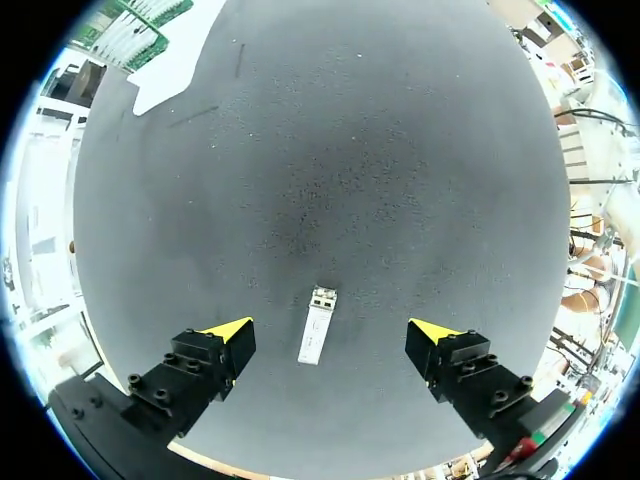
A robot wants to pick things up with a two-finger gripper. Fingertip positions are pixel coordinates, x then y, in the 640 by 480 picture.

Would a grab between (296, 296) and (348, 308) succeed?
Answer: Yes

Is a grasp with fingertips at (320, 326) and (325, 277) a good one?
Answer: No

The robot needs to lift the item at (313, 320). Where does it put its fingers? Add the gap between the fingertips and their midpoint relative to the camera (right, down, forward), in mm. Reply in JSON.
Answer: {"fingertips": [[288, 321], [343, 334]], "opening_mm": 36, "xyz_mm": [-8, 53, 124]}

